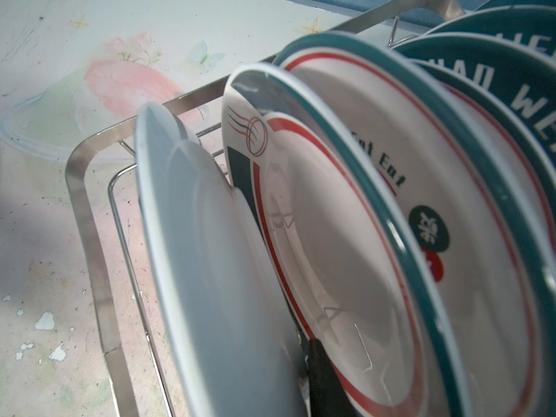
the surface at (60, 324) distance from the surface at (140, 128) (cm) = 29.9
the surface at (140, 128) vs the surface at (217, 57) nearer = surface at (140, 128)
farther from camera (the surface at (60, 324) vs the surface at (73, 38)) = surface at (73, 38)
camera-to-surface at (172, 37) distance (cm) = 33.1
